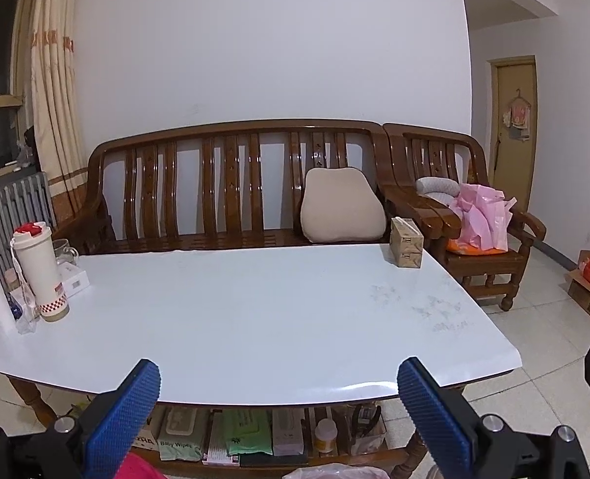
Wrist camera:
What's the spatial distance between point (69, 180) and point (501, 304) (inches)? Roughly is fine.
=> 93 in
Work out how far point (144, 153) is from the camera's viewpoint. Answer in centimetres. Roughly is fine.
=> 148 cm
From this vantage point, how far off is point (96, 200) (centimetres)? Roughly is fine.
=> 135 cm
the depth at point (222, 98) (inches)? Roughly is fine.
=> 57 in
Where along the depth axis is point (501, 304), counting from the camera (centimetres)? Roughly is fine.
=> 132 cm
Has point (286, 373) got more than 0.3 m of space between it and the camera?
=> yes
